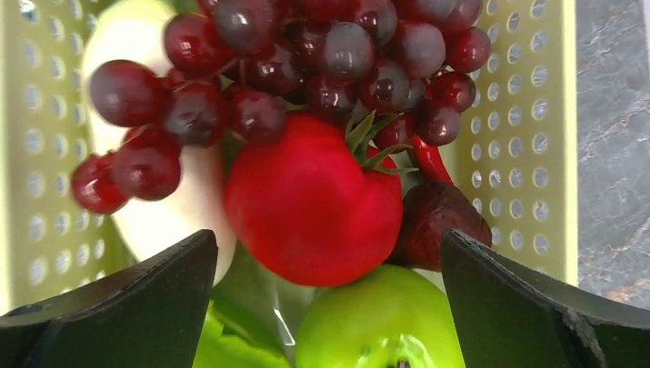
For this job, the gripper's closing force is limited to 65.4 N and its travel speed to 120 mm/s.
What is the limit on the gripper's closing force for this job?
65.4 N
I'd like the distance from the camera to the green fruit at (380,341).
15 cm
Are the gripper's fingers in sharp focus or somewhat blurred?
Somewhat blurred
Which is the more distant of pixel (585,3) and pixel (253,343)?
Pixel (585,3)
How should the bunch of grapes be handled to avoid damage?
Gently, without squeezing the grapes
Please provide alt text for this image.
A robotic gripper is positioned above a perforated green basket containing grapes, a tomato and other produce.
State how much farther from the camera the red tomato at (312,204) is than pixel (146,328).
5 cm
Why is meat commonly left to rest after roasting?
Resting allows the juices to redistribute, so that the meat remains moist when it is carved.
